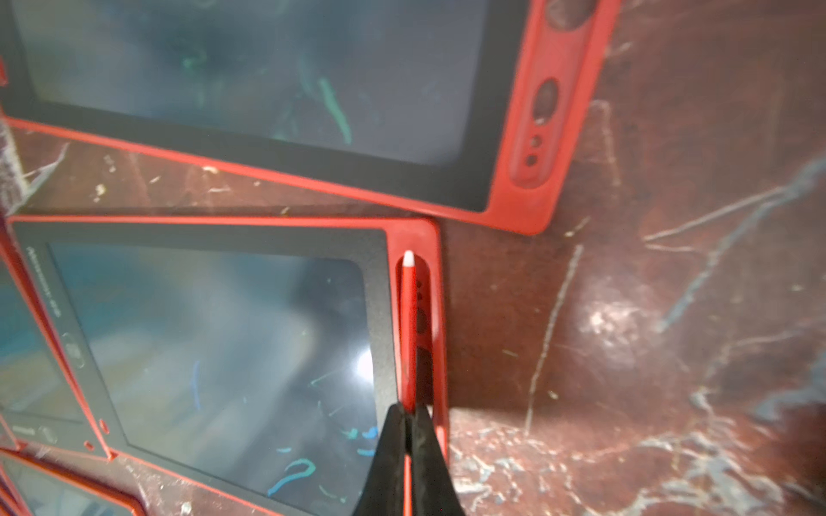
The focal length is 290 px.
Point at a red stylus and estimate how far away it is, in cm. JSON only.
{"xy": [408, 303], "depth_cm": 8.6}
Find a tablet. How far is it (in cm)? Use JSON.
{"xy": [228, 325], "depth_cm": 11.9}
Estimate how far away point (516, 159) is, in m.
0.07
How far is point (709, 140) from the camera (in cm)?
6.1
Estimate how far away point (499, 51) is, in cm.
6.5
